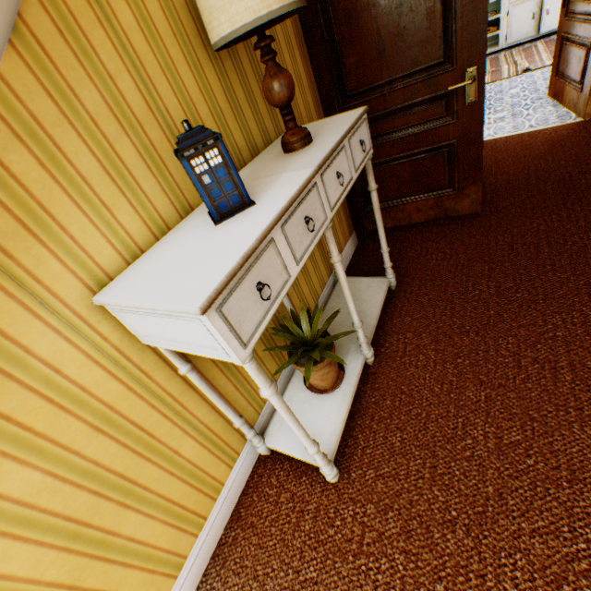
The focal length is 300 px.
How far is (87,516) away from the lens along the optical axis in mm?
1033

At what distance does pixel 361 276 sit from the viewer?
2742 millimetres

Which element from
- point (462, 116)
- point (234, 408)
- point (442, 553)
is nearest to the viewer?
point (442, 553)

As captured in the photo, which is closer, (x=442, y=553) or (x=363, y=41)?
(x=442, y=553)

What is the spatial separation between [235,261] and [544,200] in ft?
10.1

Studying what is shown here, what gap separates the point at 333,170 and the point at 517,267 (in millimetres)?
1735

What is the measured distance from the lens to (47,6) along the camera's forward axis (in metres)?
0.89

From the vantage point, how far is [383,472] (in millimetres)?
1531

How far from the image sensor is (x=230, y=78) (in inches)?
60.1

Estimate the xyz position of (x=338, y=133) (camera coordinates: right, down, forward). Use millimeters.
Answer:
(210, -794, 1447)

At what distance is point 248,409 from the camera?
5.75 ft

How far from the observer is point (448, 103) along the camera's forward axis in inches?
91.7

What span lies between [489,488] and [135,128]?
2131mm

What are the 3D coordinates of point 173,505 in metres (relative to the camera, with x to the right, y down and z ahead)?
(-0.55, 0.95, 1.33)

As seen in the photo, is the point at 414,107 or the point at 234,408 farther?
the point at 414,107

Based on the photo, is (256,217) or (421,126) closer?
(256,217)

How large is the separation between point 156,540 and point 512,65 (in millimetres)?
8695

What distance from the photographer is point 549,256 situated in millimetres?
2166

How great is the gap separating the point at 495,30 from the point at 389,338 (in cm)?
877

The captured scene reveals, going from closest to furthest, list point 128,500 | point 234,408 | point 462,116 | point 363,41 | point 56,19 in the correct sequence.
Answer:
point 56,19 → point 128,500 → point 234,408 → point 363,41 → point 462,116

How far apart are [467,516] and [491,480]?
0.20 m

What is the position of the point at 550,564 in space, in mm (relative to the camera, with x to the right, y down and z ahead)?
(967, 1019, 1119)

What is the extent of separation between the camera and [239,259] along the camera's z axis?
0.83m
